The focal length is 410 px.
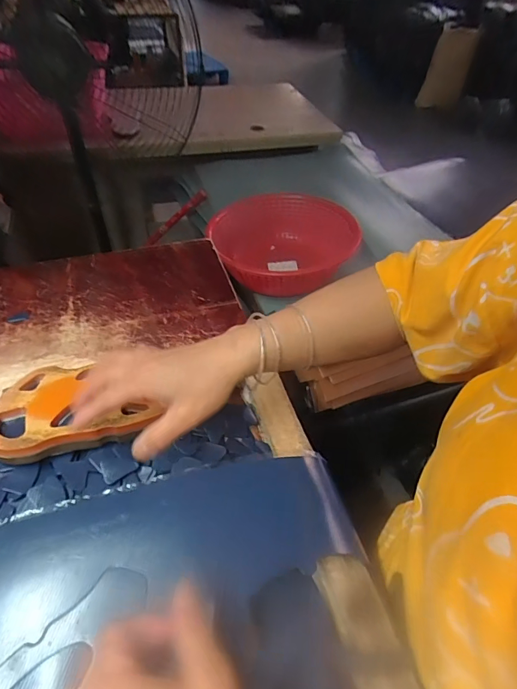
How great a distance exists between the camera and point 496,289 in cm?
27.0

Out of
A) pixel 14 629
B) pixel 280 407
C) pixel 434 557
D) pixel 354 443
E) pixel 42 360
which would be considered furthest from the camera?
pixel 354 443

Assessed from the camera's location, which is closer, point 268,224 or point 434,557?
point 434,557

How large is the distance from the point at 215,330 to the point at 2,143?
4.097ft

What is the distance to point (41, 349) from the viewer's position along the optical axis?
19.26 inches

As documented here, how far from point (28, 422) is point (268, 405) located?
8.98 inches

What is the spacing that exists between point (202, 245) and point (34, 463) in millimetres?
415

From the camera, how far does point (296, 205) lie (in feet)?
3.46

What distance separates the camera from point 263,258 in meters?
1.10

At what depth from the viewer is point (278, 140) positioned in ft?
5.24

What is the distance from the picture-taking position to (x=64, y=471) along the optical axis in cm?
35.8

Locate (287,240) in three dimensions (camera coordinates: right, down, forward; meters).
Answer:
(0.076, -0.270, 1.068)

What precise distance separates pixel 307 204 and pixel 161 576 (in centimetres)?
95.0

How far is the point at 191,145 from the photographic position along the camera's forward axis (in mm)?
1495

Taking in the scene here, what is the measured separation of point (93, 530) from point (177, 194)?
4.294 feet

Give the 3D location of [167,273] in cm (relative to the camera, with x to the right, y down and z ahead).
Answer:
(-13.6, -10.6, 60.9)

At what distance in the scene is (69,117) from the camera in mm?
1071

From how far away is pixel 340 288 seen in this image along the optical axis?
373 millimetres

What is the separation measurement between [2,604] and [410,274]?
38.2 centimetres

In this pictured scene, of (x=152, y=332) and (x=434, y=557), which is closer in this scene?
(x=434, y=557)

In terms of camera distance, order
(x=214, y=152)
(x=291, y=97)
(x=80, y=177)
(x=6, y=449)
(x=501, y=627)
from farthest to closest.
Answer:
1. (x=291, y=97)
2. (x=214, y=152)
3. (x=80, y=177)
4. (x=6, y=449)
5. (x=501, y=627)

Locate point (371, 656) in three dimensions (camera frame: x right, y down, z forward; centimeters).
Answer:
(7.7, 21.4, 28.2)

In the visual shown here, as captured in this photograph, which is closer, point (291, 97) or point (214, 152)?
point (214, 152)
